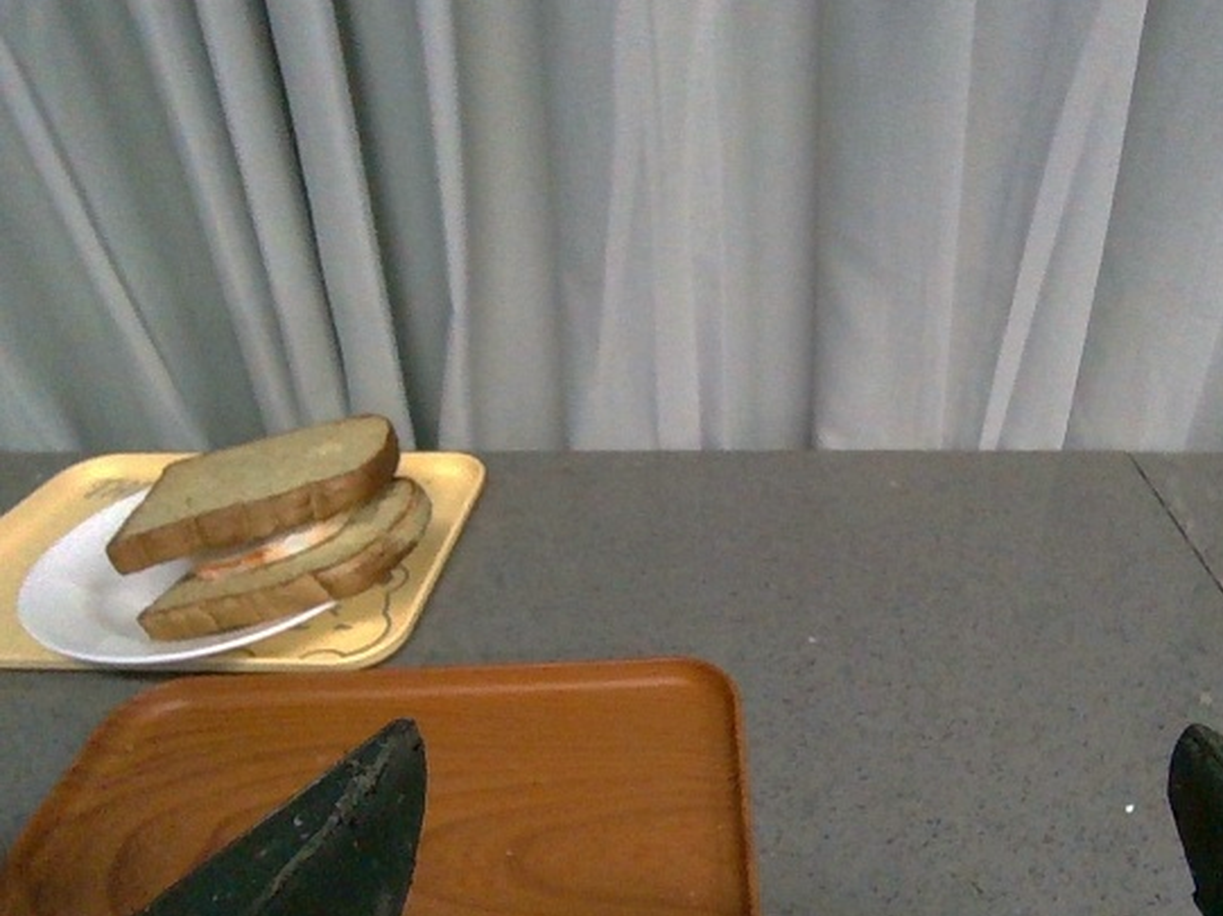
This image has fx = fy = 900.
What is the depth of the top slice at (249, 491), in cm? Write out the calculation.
True size: about 14.2 cm
Opposite edges: (125, 523), (399, 454)
Size in the image = sqrt((399 - 125)^2 + (523 - 454)^2) = 283 px
Depth = focal length * true size / size in the image = 900 * 14.2 / 283 = 45.2 cm
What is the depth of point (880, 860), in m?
0.38
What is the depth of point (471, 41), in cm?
53.5
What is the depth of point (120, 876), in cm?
37.2
